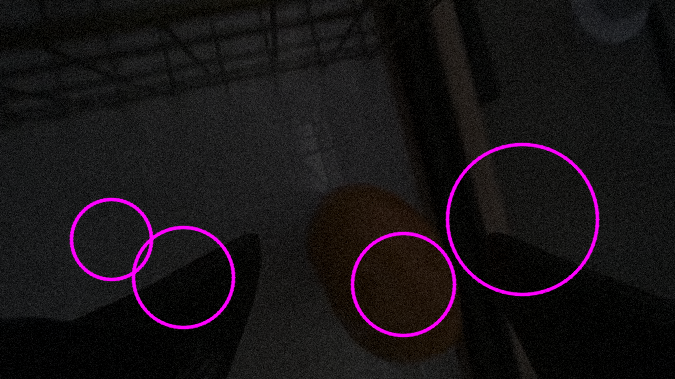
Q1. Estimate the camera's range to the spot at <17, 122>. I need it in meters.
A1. 0.19 m.

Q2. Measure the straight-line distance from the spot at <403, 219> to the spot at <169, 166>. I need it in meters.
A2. 0.14 m.

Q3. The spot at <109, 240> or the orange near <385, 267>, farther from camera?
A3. The spot at <109, 240>.

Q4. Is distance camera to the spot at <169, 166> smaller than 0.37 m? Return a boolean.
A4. True

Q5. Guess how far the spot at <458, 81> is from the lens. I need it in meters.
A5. 0.22 m.

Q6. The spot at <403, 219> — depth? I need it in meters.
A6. 0.16 m.

